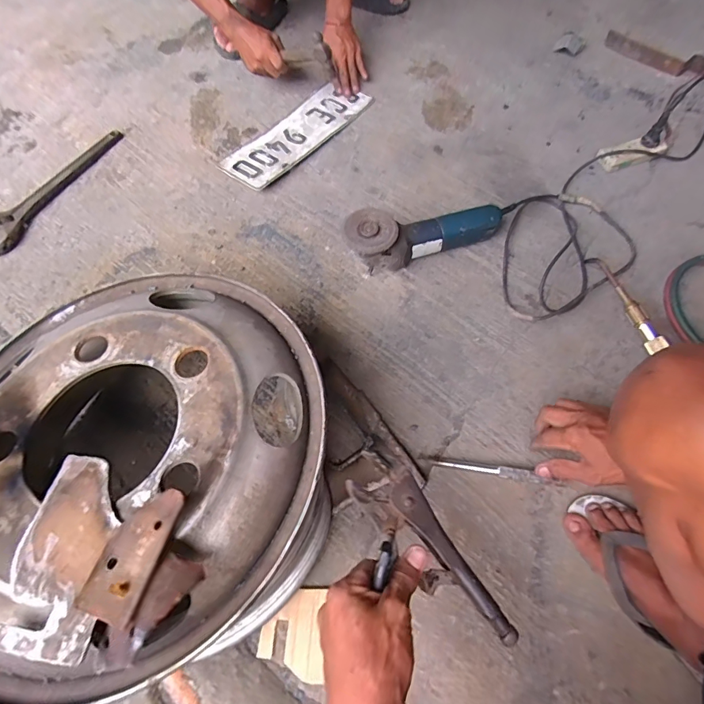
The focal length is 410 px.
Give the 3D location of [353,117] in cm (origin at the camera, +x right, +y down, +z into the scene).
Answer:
(0.6, -55.8, 93.0)

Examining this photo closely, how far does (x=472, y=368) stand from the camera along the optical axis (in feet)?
2.144

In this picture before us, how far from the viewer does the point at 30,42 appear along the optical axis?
3.951 feet

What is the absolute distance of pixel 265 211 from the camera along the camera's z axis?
83.4 cm

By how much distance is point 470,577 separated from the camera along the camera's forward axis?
0.407m

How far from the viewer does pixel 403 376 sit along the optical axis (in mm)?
660

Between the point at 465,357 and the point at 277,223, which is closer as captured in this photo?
the point at 465,357

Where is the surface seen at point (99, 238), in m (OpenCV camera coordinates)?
(-0.500, -0.234, 0.857)

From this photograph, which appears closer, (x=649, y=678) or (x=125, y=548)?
(x=125, y=548)

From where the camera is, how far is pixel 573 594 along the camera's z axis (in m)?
0.525

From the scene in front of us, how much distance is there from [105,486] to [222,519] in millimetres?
115

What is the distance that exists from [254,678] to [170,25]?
5.092 feet

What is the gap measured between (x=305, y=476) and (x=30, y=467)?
471 mm

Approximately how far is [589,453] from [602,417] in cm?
5.1

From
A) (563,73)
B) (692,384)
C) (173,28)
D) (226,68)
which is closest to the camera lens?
(692,384)

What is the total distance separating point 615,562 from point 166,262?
85.3cm

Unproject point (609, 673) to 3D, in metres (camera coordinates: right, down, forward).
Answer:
(0.304, 0.373, 0.495)

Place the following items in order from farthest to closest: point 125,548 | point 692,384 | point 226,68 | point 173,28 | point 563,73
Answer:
point 173,28 → point 226,68 → point 563,73 → point 125,548 → point 692,384

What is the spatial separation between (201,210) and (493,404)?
68.4 centimetres

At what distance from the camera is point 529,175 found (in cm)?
80.8

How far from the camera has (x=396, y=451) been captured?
1.992 ft

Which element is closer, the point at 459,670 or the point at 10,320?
the point at 459,670

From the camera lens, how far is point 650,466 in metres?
0.241
